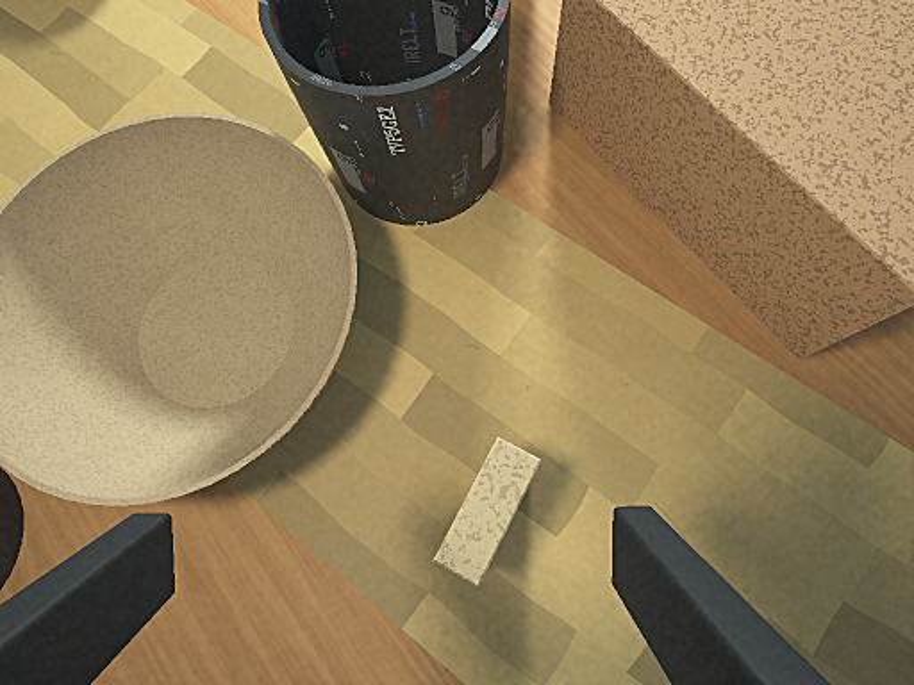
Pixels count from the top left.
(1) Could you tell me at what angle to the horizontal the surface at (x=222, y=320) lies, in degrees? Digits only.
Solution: 0
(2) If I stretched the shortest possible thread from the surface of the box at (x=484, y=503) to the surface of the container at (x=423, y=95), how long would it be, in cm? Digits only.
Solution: 13.1
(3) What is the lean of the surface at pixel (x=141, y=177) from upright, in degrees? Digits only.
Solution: 36
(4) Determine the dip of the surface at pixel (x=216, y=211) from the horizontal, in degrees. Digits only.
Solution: 45
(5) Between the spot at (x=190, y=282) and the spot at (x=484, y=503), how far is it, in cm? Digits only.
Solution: 21.4
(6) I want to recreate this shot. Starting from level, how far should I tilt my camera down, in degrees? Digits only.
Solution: 73
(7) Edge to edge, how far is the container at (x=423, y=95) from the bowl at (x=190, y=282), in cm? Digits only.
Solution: 1.1
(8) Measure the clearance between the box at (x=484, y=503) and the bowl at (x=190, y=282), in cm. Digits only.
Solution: 7.3
